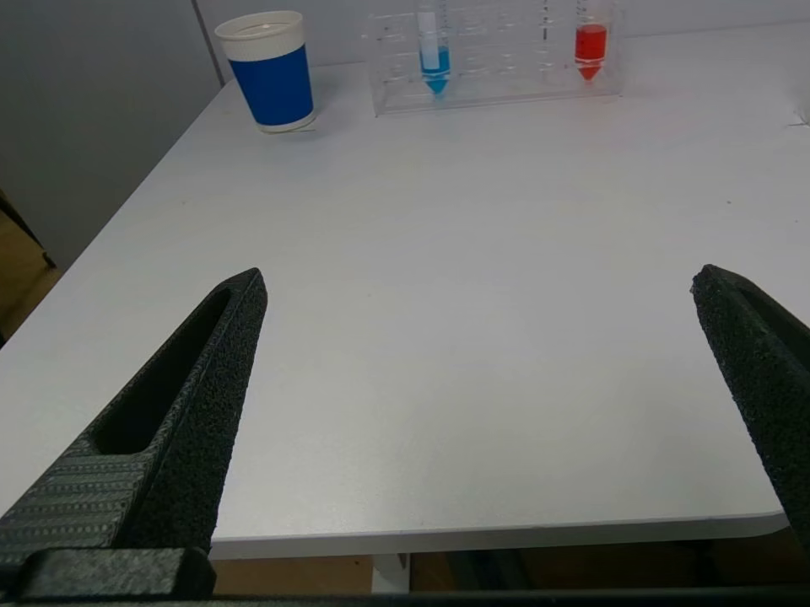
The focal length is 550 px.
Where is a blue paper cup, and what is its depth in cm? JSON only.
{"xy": [263, 39], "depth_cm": 46.1}
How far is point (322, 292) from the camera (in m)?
0.33
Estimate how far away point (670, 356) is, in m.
0.27
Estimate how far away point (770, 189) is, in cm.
36.3
